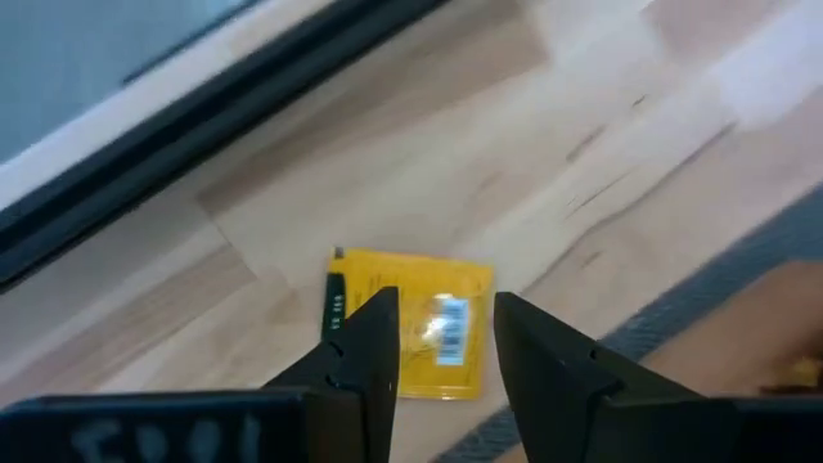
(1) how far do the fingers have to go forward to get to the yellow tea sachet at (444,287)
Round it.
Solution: 7 centimetres
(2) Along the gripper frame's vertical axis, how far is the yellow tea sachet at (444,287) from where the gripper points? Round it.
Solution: 3 centimetres down
